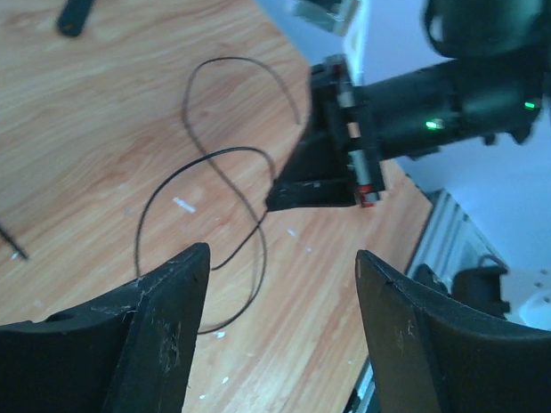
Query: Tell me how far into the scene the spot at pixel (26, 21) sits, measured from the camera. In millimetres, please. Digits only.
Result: 378
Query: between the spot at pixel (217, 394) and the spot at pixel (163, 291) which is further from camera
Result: spot at pixel (217, 394)
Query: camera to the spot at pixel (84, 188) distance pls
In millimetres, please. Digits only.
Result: 342
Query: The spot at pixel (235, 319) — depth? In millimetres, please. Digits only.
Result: 370
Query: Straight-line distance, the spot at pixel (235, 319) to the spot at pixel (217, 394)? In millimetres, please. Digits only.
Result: 74
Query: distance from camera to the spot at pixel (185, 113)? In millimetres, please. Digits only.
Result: 440
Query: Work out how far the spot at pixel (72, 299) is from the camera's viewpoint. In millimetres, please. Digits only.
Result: 301
